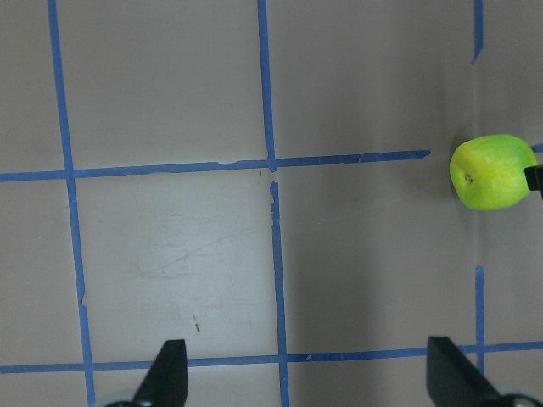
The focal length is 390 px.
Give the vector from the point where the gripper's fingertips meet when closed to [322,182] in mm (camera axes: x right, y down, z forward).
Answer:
(44, -82, 297)

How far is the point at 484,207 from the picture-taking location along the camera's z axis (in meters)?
0.414

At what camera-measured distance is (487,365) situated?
18.82 inches

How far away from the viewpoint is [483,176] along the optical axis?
400mm

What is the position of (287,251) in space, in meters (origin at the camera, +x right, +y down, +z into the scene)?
(0.014, 0.058, 0.465)

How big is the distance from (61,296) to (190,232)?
0.176 m

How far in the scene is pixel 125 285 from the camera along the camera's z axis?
471mm

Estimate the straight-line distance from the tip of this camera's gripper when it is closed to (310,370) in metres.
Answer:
0.353

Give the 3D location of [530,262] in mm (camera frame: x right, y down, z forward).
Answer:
(304, 71, 465)

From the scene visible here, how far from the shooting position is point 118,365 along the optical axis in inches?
18.91

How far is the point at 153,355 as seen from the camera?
1.571ft

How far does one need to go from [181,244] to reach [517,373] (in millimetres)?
439

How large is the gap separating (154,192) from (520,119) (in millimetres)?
432

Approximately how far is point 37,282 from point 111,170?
0.542 feet

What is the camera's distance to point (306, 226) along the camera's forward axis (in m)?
0.462

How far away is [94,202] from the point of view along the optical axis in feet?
1.513

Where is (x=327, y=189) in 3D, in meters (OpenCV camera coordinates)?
(0.061, -0.015, 0.458)

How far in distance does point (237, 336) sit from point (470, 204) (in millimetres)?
307

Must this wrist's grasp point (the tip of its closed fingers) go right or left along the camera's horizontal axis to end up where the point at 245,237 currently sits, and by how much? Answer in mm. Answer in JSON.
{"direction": "left", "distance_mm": 47}

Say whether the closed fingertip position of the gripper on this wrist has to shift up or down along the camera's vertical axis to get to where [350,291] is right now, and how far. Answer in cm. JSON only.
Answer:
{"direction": "down", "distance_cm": 4.7}

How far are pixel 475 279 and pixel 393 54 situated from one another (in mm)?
281

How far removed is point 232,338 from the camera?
1.562 feet
